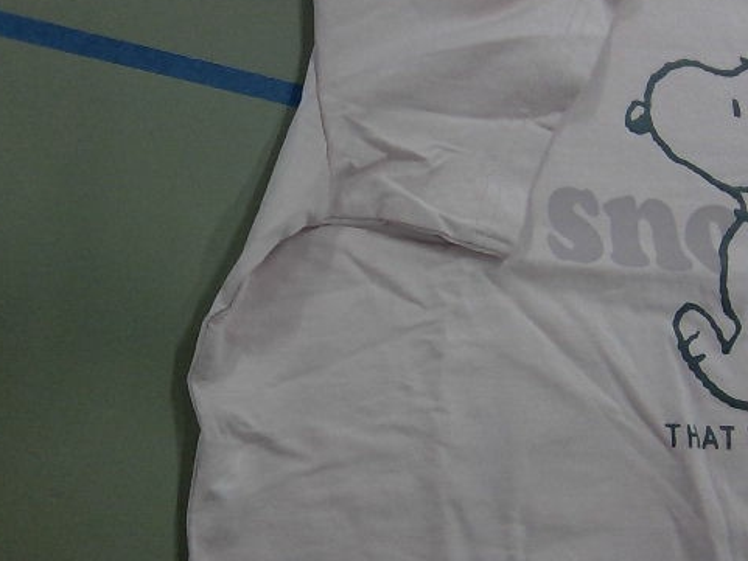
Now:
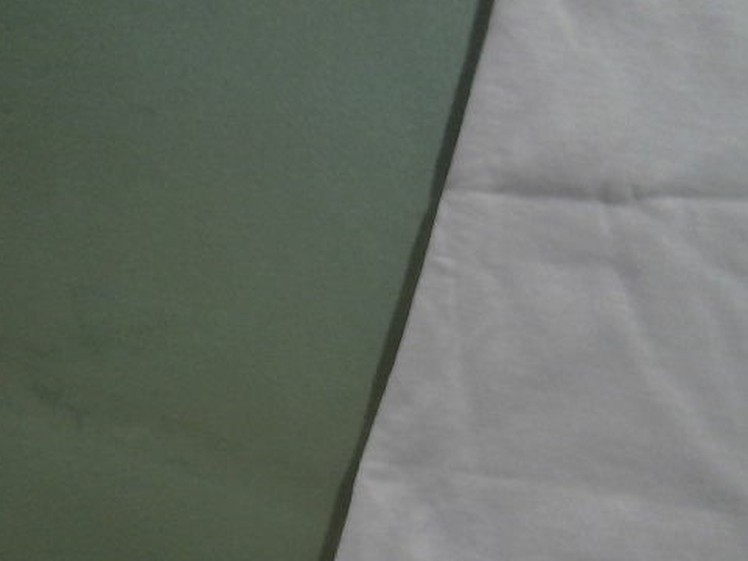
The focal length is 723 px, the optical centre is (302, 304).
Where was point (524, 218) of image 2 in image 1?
out of view
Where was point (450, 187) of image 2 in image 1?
out of view
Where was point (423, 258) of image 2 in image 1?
out of view
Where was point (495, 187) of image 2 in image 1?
out of view
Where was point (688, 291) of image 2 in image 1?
out of view
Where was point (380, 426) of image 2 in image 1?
out of view
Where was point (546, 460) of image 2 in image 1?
out of view
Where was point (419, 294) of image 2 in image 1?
out of view
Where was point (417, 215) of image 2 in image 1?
out of view
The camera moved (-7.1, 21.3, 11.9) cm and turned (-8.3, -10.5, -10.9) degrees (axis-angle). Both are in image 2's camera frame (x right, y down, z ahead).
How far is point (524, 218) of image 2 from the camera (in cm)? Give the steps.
In image 1: out of view, so can't triangulate
Estimated depth: about 15.6 cm
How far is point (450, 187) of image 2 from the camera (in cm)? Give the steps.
In image 1: out of view, so can't triangulate
Estimated depth: about 15.5 cm
